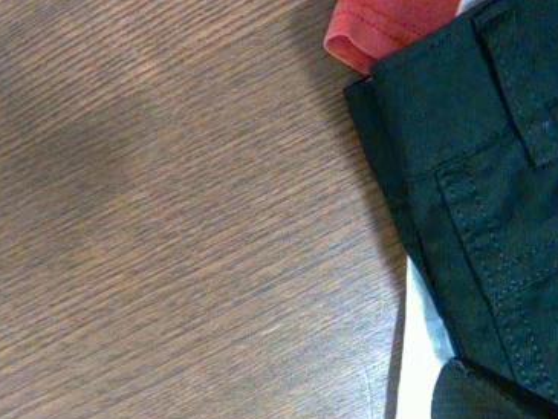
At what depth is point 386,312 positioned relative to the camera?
0.662 ft

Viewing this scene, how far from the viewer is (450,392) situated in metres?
0.097

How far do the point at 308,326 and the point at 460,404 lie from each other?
0.350 feet

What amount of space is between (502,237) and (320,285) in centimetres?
6.4

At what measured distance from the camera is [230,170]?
0.191 m

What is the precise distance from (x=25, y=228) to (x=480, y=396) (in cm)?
16.0

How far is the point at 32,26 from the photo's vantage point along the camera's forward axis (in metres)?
0.178

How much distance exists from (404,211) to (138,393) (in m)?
0.122

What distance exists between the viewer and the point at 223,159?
0.191m

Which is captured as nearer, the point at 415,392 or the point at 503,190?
the point at 503,190

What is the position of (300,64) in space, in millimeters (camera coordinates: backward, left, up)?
(-195, -8, 56)

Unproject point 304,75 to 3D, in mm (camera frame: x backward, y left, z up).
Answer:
(-195, -9, 52)

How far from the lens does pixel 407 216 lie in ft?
0.626

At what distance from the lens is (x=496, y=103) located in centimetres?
17.1

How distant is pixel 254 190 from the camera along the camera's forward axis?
7.59 inches

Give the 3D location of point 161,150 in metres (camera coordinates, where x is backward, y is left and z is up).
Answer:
(-0.187, 0.046, 0.023)

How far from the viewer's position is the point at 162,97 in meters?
0.187

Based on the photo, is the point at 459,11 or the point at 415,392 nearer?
the point at 459,11

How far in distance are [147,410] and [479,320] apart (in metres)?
0.125
